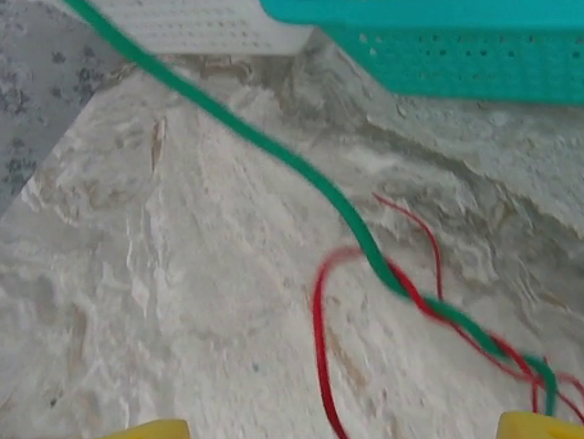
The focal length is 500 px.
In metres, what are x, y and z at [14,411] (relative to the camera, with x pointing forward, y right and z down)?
(0.356, -0.192, 0.134)

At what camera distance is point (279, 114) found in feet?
1.220

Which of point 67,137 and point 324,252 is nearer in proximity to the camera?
point 324,252

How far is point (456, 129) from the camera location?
30.2 cm

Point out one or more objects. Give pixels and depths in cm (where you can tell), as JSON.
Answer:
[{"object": "green wire", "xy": [312, 179]}, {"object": "table", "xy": [158, 276], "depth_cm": 35.4}, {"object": "red wire", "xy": [326, 380]}]

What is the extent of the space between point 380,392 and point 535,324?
3.36 inches

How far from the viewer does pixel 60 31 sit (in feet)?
1.686

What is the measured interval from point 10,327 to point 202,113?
22.0 centimetres

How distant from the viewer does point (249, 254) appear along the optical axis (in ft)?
1.076

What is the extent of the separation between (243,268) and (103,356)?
115mm

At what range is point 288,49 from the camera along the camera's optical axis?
0.365 metres

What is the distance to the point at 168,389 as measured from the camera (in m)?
0.310

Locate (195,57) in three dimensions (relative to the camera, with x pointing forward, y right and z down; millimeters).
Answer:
(444, -81, -138)

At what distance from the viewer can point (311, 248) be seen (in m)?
0.309

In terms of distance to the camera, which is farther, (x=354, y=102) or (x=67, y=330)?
(x=67, y=330)

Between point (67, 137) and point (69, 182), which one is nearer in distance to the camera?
point (69, 182)

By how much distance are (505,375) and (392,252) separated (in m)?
0.091

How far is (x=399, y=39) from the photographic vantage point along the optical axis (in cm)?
25.0
